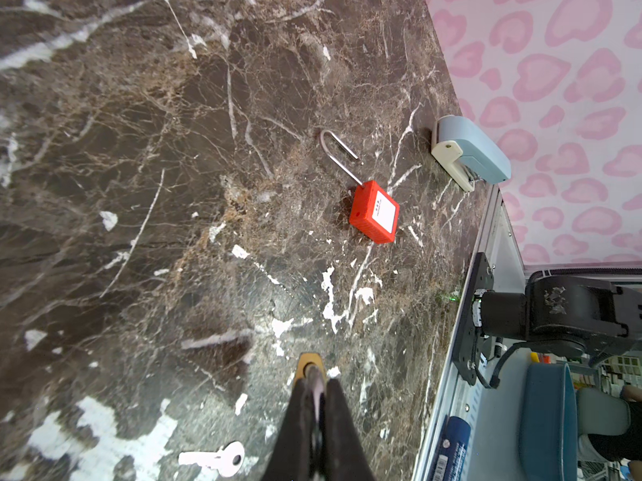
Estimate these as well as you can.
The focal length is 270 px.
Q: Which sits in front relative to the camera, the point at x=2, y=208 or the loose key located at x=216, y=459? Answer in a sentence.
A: For the point at x=2, y=208 versus the loose key located at x=216, y=459, closer to the camera is the point at x=2, y=208.
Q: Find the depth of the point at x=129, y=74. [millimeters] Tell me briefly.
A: The depth of the point at x=129, y=74 is 136 millimeters.
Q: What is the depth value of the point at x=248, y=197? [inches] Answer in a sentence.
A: The camera sees the point at x=248, y=197 at a depth of 7.0 inches.
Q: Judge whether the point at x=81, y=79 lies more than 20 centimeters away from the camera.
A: no
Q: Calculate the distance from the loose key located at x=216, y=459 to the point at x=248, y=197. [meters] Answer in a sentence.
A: Going straight from the loose key located at x=216, y=459 to the point at x=248, y=197 covers 0.146 meters.
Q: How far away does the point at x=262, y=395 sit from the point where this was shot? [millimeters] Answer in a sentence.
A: The point at x=262, y=395 appears at a camera distance of 173 millimeters.
